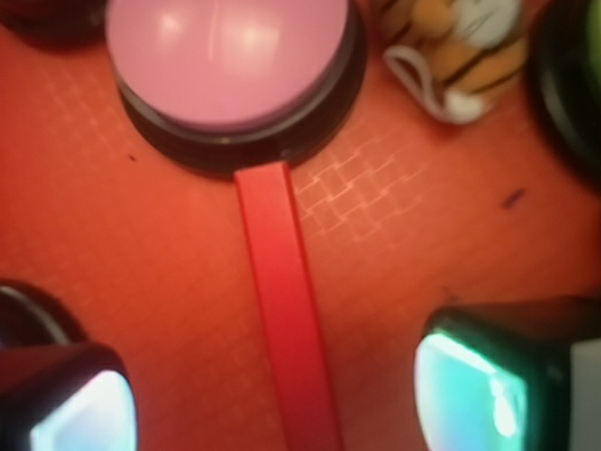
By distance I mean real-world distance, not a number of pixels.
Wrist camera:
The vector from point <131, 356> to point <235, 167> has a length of 7.7 centimetres.
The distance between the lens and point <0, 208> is 13.4 centimetres.
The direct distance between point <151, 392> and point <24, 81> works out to 13.1 centimetres.
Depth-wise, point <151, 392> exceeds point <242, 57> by 2.6 centimetres.
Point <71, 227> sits 13.3 centimetres from the camera.
